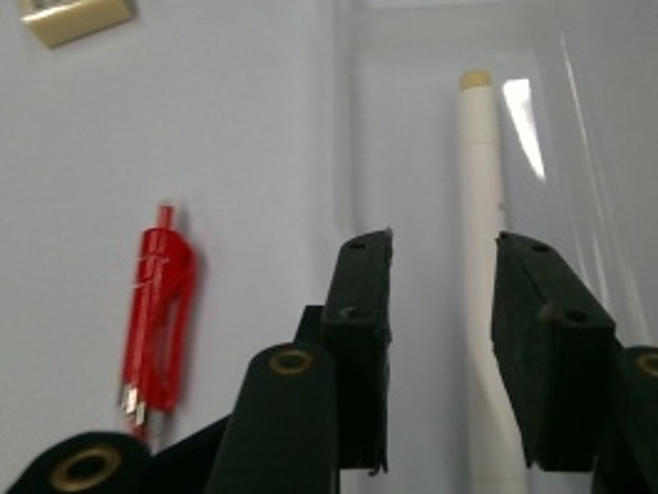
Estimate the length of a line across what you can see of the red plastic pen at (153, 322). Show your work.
Real span ≈ 1.5 cm
Edges: (131, 319), (187, 327)
Apparent span = √((187 − 131)² + (327 − 319)²) = 57 px
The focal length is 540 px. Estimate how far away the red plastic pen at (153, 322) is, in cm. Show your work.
Distance = focal length × real span / apparent span = 540 × 1.5 / 57 = 14.2 cm
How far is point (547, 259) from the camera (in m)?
0.088
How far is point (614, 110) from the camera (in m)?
0.178
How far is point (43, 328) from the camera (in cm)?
15.5
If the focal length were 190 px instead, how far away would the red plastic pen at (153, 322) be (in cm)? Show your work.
Distance = focal length × real span / apparent span = 190 × 1.5 / 57 = 5.0 cm
